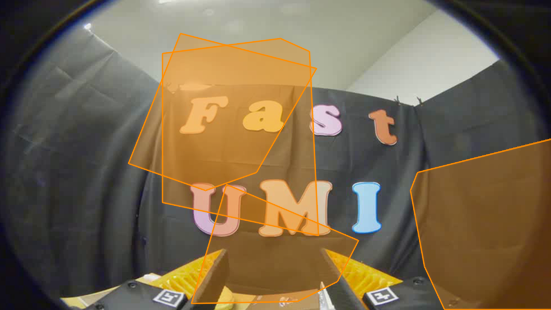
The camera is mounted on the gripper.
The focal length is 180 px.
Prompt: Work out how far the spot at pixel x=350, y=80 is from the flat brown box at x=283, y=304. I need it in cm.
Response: ~270.6 cm

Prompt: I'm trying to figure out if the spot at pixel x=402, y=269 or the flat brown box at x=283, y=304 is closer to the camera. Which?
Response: the flat brown box at x=283, y=304

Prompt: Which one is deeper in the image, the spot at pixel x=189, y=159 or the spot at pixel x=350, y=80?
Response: the spot at pixel x=350, y=80

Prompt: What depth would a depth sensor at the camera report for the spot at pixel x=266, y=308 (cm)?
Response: ~41.9 cm

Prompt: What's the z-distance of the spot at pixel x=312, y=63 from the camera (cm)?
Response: ~198.6 cm

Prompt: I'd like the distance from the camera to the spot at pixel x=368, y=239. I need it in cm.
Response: ~77.2 cm

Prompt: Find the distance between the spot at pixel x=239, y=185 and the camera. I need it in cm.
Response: ~93.1 cm

